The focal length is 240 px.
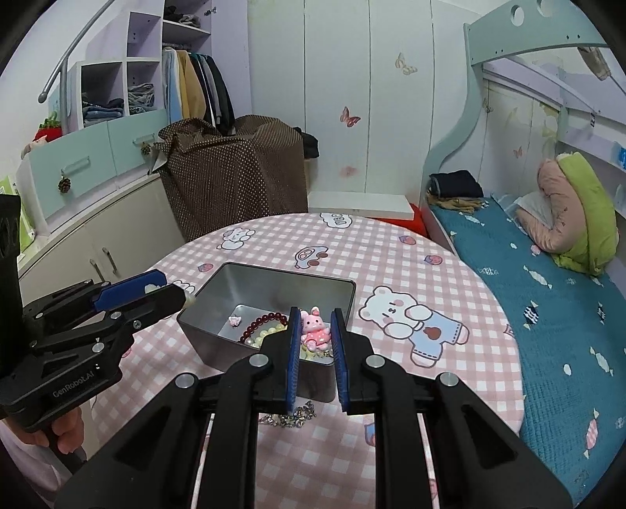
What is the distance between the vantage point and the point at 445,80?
101.4cm

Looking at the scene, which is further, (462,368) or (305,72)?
(305,72)

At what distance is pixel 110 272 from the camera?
0.633 m

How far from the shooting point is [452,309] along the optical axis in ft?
0.872

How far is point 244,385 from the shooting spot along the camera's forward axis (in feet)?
0.213

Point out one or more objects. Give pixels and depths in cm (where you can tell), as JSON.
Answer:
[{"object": "blue bed", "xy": [547, 305]}, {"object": "open silver tin", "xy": [274, 286], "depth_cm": 25.2}, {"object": "round table", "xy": [449, 274], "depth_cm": 32.3}, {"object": "small pink flower charm", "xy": [234, 320], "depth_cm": 26.2}, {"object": "dark red bead bracelet", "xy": [264, 319]}, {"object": "silver chain", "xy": [290, 417]}]

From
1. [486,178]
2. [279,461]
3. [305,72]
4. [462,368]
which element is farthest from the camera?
[486,178]

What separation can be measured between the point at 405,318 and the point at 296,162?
99.2cm

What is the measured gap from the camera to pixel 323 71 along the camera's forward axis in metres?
1.146

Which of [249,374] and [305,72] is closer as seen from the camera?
[249,374]

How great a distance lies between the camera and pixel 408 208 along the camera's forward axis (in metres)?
1.299

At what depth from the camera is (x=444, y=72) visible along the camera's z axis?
98.6cm

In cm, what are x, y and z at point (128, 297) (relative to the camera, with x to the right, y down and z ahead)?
(-12.8, 3.0, 13.1)

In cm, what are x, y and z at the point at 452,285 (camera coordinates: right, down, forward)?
(19.8, 4.4, 30.2)

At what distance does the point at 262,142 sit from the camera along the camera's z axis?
0.828 meters

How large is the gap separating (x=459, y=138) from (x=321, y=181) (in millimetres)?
975

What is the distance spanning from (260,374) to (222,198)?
2.936ft

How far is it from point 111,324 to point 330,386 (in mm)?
154
